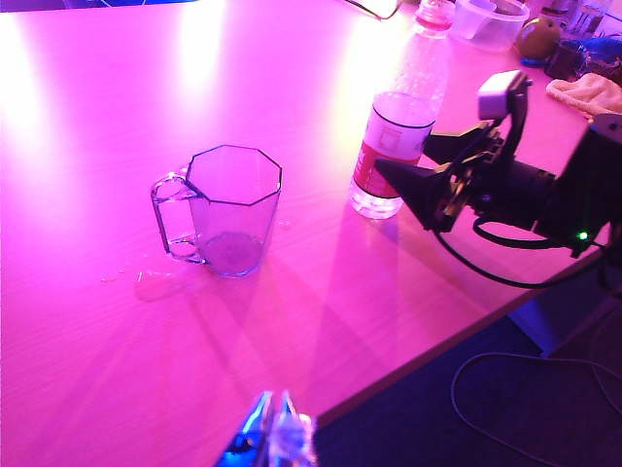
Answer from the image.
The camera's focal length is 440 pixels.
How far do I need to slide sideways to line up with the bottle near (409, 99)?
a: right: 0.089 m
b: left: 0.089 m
a
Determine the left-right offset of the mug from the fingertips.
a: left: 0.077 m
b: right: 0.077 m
a
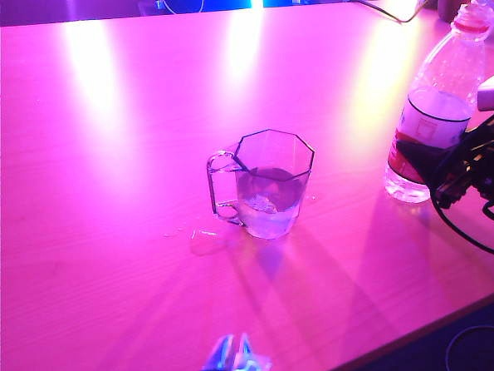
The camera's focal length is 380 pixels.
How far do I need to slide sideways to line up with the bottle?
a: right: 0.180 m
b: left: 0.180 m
a
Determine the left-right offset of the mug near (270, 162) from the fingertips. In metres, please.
Right: 0.003 m
